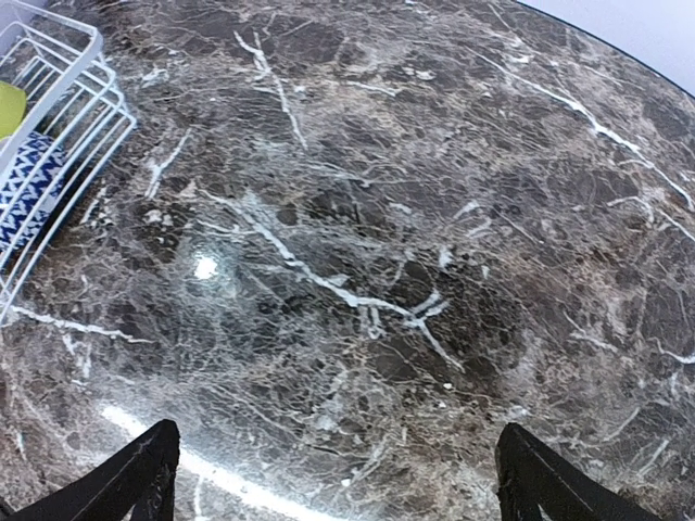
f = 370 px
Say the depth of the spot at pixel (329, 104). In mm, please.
about 287 mm
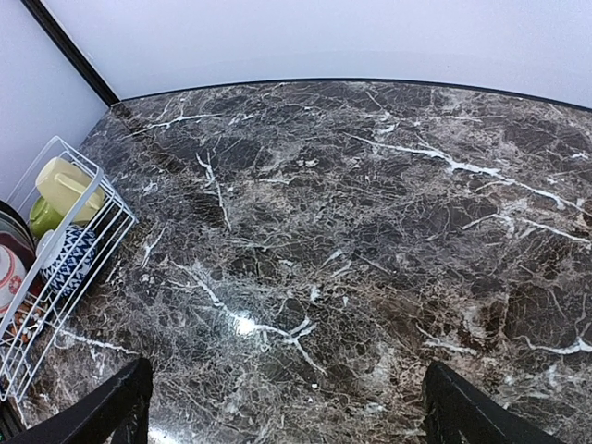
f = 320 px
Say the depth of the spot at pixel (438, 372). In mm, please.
about 85 mm
